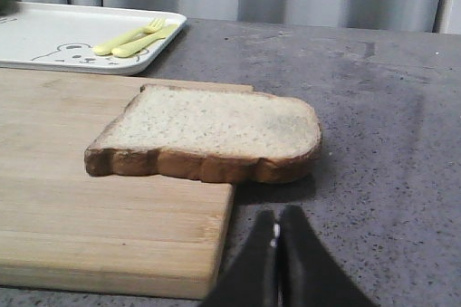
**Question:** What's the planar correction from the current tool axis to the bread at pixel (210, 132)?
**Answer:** left: 4.6 centimetres, down: 3.6 centimetres

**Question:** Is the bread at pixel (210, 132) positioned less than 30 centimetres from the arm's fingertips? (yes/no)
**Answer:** yes

